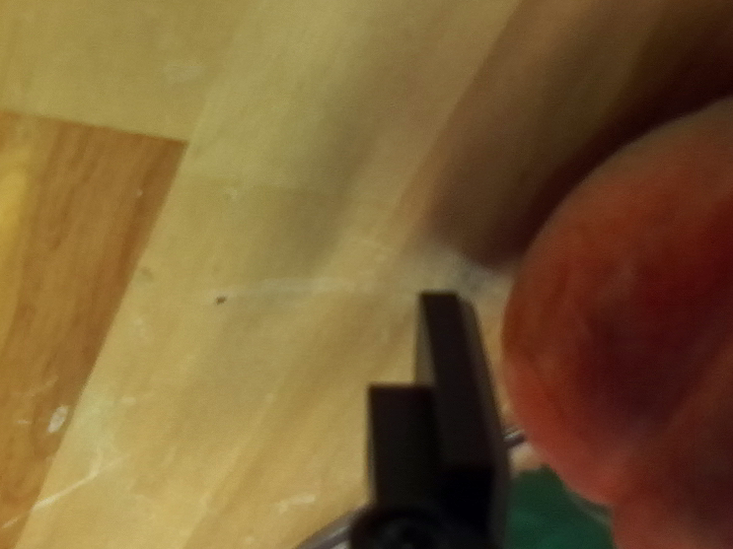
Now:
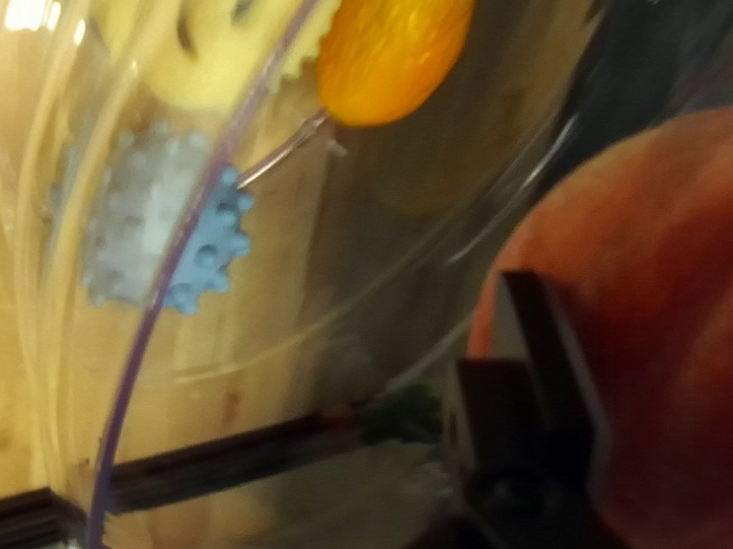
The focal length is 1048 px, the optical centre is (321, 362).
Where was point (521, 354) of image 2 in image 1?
on the gripper
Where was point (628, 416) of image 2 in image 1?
moved
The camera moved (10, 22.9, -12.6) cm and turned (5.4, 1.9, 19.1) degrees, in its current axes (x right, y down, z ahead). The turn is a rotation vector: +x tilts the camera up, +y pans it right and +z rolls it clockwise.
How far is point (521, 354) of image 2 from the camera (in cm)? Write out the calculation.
Match in image 1: it moves with the camera, so can't triangulate
Depth by eye ≈ 12.6 cm
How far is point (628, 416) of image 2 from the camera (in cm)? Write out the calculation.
Match in image 1: it moved, so can't triangulate
Depth by eye ≈ 13.6 cm
